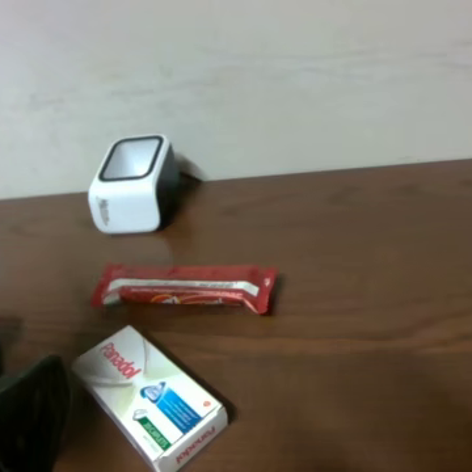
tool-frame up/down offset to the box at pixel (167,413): down 5 inches
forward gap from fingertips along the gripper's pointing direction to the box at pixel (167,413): 5 inches
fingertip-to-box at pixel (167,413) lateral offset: left 3 inches
